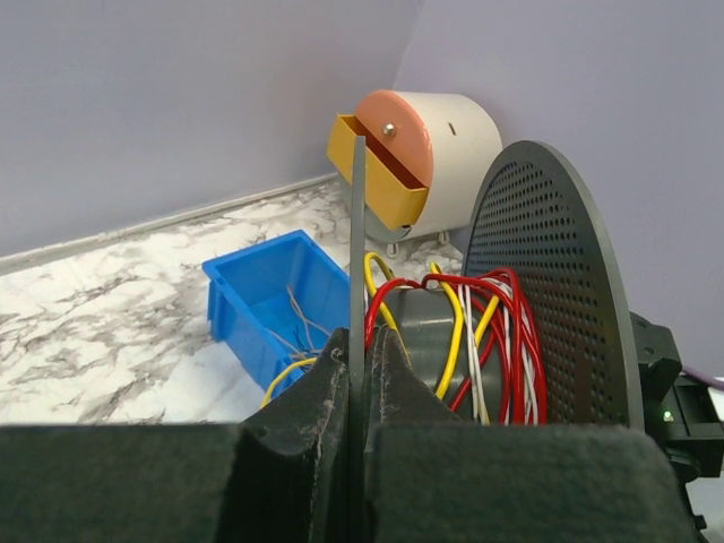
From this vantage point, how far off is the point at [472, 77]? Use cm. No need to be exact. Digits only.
85
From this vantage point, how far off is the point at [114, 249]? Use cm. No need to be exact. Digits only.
73
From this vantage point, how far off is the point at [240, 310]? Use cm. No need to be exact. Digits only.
57
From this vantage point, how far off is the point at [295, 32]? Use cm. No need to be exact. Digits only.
74
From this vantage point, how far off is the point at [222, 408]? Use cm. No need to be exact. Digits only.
59
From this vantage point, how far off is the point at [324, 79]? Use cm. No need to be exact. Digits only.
84
